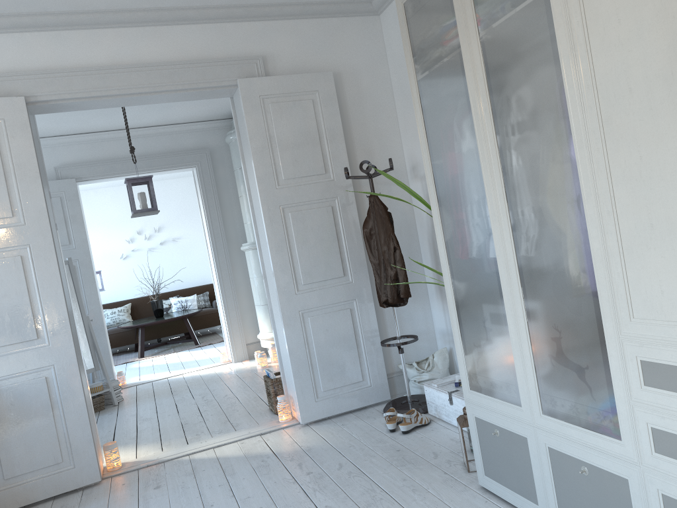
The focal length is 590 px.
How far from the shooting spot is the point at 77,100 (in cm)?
360

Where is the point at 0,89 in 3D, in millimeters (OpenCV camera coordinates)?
(-1976, -1025, 3431)

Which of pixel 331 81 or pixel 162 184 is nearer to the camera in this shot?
pixel 331 81

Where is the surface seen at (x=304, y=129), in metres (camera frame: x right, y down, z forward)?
(-0.23, -0.91, 3.98)

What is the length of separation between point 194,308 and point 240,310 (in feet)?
11.1

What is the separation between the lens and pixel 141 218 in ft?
34.0

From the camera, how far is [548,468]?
6.90ft

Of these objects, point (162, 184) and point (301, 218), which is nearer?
point (301, 218)

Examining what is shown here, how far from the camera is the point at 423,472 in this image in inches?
113

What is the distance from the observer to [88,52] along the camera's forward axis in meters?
3.62

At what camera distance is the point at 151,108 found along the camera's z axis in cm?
585

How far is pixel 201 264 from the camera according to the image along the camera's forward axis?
10.7 meters

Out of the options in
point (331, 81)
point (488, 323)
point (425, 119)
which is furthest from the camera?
point (425, 119)

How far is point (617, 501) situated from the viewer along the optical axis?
1.81 meters

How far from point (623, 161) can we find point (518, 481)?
1.36 metres

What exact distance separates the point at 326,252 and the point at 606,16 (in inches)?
105

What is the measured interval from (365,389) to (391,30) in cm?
254

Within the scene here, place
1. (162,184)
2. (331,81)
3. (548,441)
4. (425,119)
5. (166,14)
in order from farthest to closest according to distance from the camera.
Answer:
1. (162,184)
2. (425,119)
3. (331,81)
4. (166,14)
5. (548,441)

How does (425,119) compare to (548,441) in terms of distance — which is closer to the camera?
(548,441)

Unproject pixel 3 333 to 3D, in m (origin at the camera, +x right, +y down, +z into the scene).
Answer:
(-1.90, 0.39, 3.33)

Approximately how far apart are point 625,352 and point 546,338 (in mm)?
2475

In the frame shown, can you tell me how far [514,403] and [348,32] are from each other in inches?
120

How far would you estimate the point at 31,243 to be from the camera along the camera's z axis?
11.2 feet
